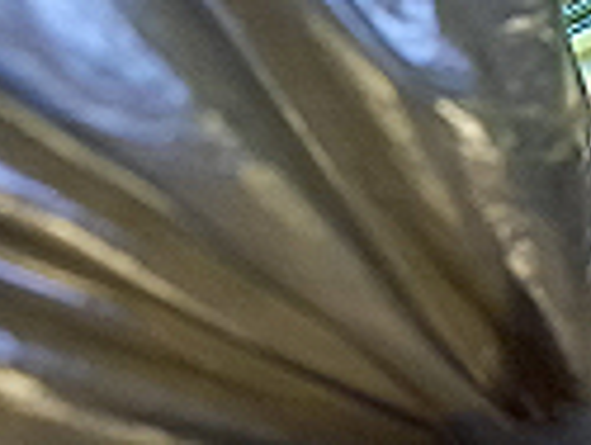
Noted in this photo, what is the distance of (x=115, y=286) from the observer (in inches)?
3.24

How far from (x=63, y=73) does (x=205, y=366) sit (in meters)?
0.060

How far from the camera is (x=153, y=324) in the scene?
3.31 inches

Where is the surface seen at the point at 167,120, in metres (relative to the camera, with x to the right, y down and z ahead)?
(-0.023, -0.018, 0.078)

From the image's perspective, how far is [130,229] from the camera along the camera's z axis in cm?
8.0

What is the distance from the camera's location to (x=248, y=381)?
0.089 metres

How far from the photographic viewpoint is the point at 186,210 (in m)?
0.082

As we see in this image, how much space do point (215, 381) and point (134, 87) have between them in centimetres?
5.8

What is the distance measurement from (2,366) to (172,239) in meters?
0.037

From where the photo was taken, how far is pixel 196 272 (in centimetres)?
8.4

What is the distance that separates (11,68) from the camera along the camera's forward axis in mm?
75

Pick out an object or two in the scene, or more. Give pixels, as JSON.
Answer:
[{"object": "trash bag", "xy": [281, 224]}]

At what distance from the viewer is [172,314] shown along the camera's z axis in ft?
0.277

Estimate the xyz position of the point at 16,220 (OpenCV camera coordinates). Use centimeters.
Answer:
(-4.9, 0.0, 7.9)

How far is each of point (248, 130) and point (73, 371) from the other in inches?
2.19
